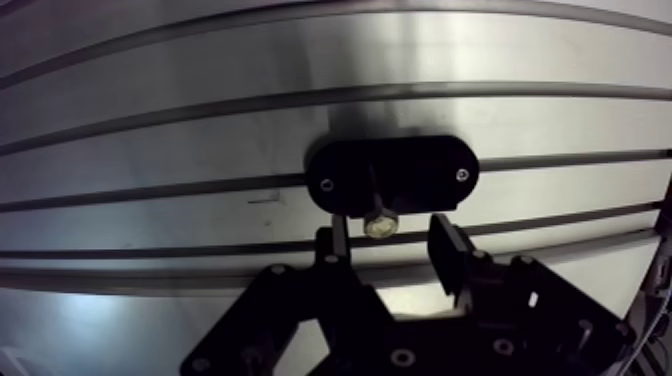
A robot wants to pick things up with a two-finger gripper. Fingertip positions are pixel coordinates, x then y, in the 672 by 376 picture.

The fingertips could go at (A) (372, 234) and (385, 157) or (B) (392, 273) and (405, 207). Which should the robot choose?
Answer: A

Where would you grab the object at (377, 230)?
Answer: [[339, 206], [406, 191]]

